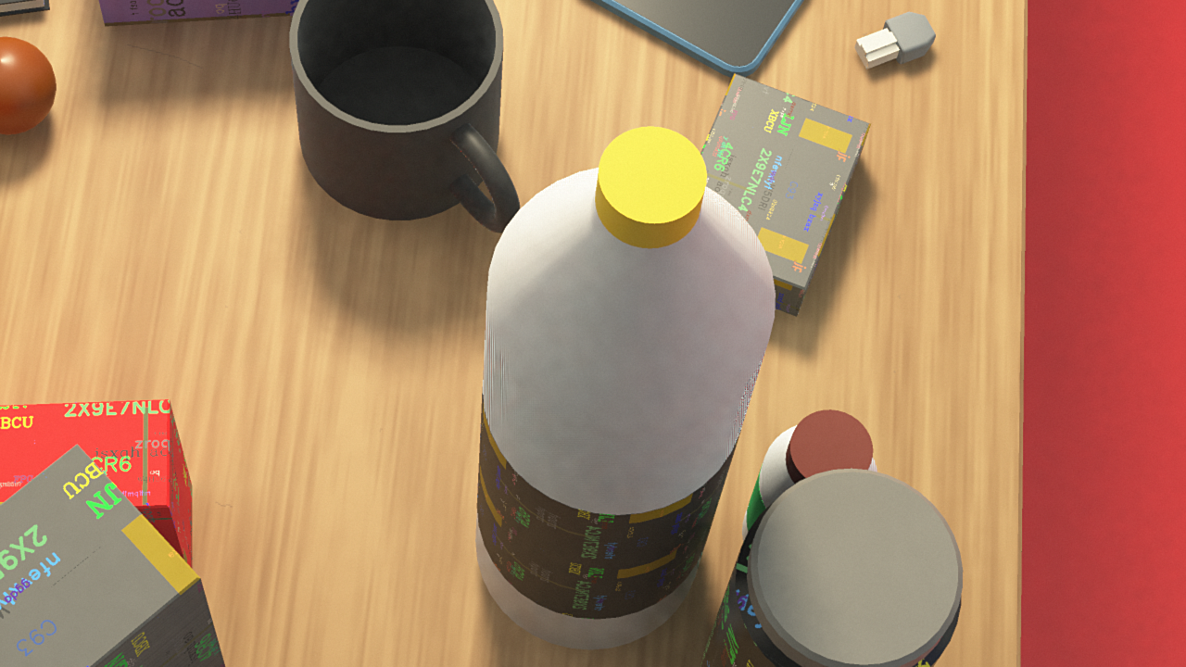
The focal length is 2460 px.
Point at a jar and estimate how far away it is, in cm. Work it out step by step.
Pixel: (841, 579)
Edges: (734, 567), (962, 567)
Apparent size = 962 - 734 = 228 px
Physical size: about 7.5 cm
Distance = focal length * physical size / apparent size = 2460 * 7.5 / 228 = 80.9 cm
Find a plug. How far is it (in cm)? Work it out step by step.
Pixel: (897, 41)
Edges: (859, 55), (931, 27)
Apparent size = sqrt((931 - 859)^2 + (55 - 27)^2) = 77 px
Physical size: about 3.4 cm
Distance = focal length * physical size / apparent size = 2460 * 3.4 / 77 = 108.6 cm
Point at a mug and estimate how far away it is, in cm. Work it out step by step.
Pixel: (403, 86)
Edges: (297, 116), (499, 116)
Apparent size = 499 - 297 = 202 px
Physical size: about 8.0 cm
Distance = focal length * physical size / apparent size = 2460 * 8.0 / 202 = 97.4 cm
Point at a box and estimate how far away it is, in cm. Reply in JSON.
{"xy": [783, 175], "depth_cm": 100.0}
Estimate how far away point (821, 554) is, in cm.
80.7
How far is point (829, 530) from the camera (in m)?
0.811
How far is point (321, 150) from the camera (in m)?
0.983
